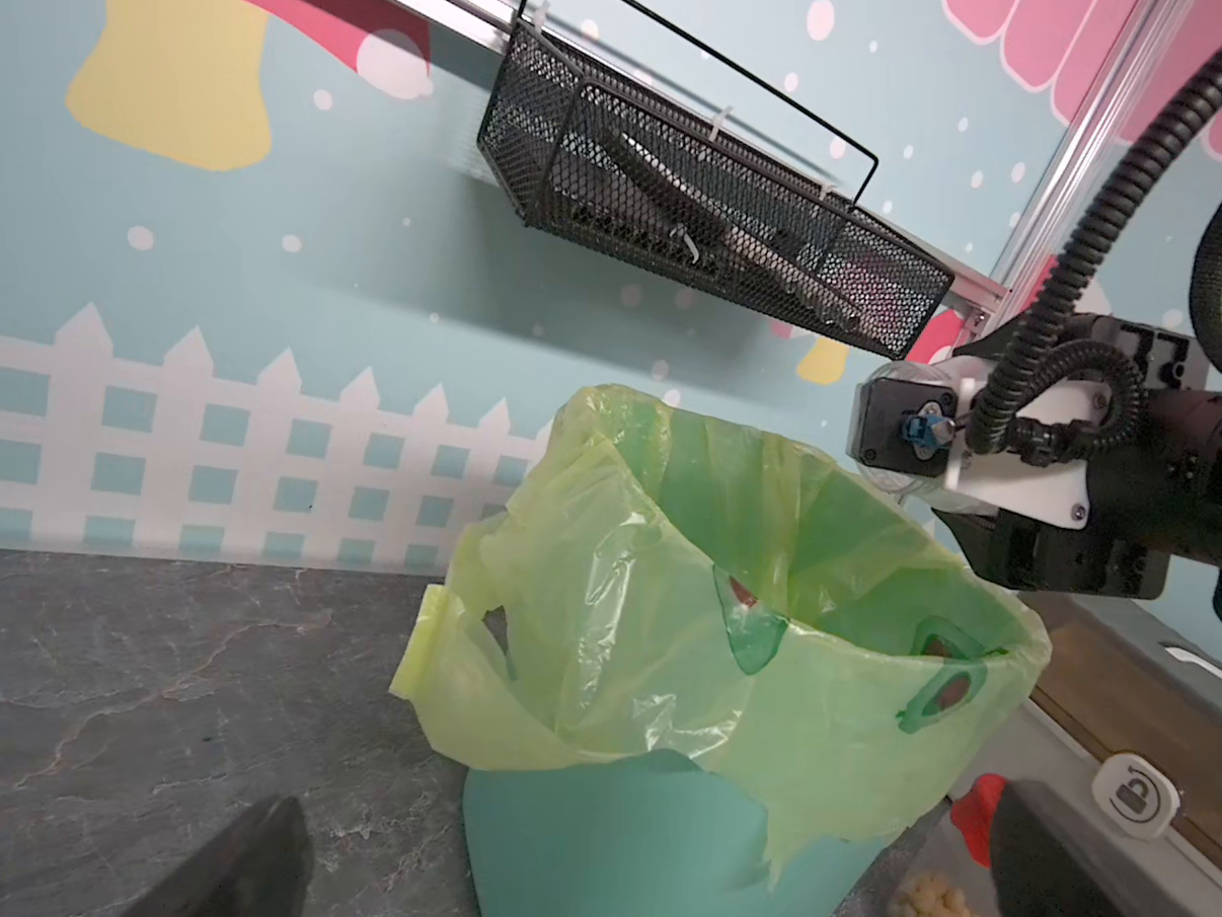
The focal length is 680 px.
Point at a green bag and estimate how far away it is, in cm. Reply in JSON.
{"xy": [744, 619], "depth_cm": 22.6}
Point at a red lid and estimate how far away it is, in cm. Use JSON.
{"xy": [973, 810], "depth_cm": 44.0}
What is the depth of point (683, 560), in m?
0.245
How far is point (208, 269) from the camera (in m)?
0.477
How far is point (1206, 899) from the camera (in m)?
0.479
